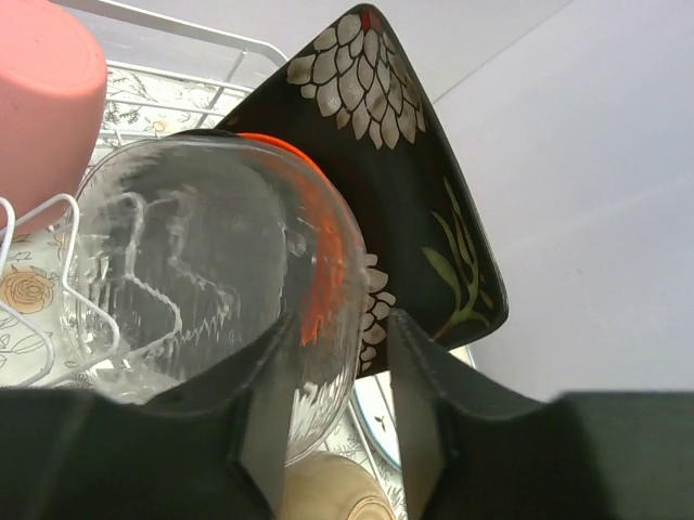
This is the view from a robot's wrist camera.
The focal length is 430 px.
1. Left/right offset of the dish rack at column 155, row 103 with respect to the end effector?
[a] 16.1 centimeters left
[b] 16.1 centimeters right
a
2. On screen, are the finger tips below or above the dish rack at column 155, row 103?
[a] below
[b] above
a
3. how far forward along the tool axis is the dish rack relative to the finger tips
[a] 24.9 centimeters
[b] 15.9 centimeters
a
